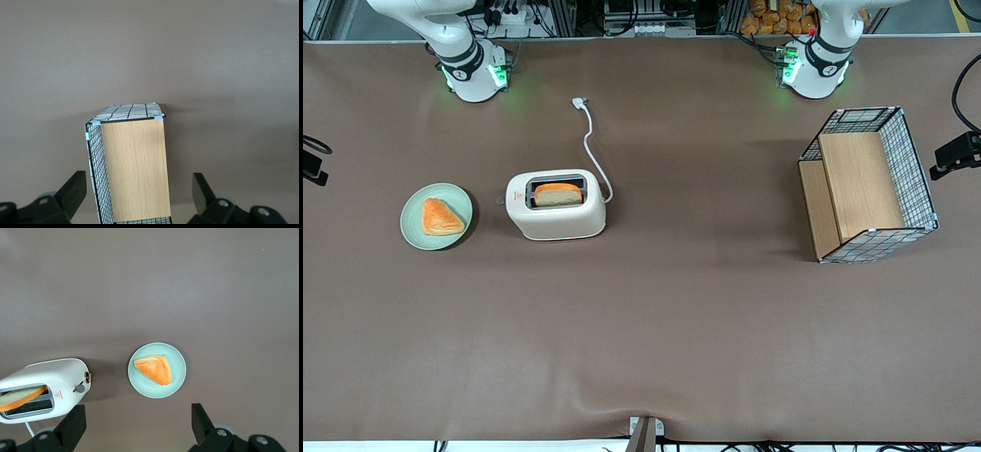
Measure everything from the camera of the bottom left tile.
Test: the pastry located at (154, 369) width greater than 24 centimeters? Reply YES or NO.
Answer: NO.
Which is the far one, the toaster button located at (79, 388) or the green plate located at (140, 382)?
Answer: green plate
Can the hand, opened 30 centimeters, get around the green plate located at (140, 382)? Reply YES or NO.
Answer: YES.
